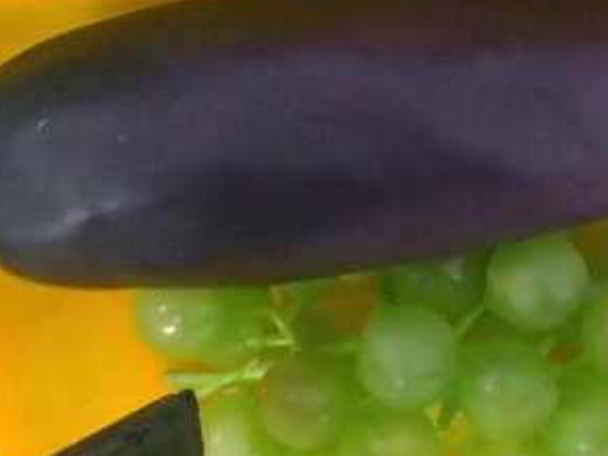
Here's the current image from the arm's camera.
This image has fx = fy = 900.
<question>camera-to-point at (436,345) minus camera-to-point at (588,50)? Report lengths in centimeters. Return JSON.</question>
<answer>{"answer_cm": 2.0}</answer>
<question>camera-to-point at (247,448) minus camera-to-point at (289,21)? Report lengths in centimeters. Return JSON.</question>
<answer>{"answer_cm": 3.8}</answer>
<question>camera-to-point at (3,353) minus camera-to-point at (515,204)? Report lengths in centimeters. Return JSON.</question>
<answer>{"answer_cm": 2.2}</answer>
